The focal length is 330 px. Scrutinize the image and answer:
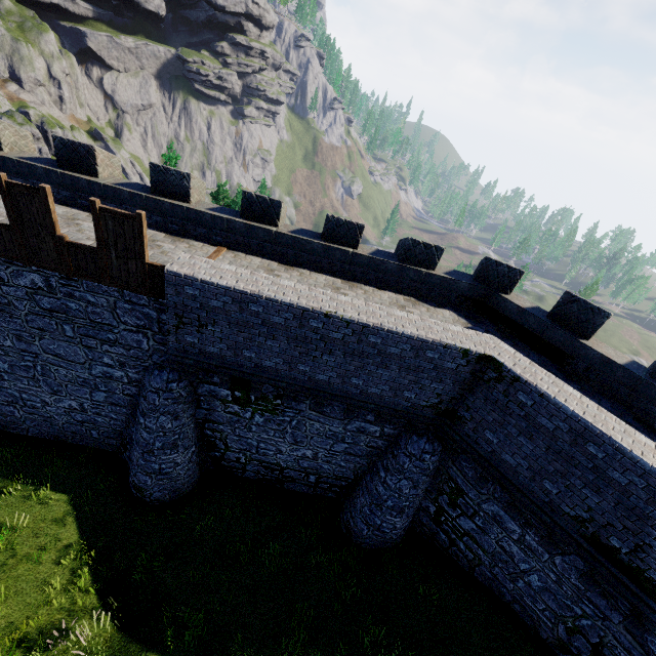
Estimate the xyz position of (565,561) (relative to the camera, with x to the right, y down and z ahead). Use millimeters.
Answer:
(6076, 5971, 8398)

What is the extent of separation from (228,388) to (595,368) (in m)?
11.2

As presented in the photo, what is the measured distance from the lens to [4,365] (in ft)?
34.9

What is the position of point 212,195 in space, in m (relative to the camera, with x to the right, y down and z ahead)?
(-15.71, -18.08, 44.69)

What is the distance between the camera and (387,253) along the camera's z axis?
1191 cm

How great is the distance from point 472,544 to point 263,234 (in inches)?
479

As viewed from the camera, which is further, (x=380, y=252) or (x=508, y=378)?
(x=380, y=252)

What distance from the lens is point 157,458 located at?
10641 mm

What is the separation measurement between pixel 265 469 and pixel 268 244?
8546 millimetres

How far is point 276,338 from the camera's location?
27.7 feet

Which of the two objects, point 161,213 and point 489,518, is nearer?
point 489,518

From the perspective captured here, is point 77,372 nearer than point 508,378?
No

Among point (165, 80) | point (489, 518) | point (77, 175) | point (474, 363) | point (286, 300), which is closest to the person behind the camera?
point (286, 300)

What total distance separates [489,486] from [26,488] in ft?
48.4

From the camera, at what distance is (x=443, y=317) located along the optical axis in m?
11.3

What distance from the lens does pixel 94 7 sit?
63.4 meters

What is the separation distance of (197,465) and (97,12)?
93.2m

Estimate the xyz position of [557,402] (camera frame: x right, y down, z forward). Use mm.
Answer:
(5083, 1649, 7277)

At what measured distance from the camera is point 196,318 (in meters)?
8.32

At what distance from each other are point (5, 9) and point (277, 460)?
91.1 metres

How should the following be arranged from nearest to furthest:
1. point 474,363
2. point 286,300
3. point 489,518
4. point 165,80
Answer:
1. point 286,300
2. point 474,363
3. point 489,518
4. point 165,80

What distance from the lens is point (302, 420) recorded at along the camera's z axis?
10.9m

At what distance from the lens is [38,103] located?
55.8 meters
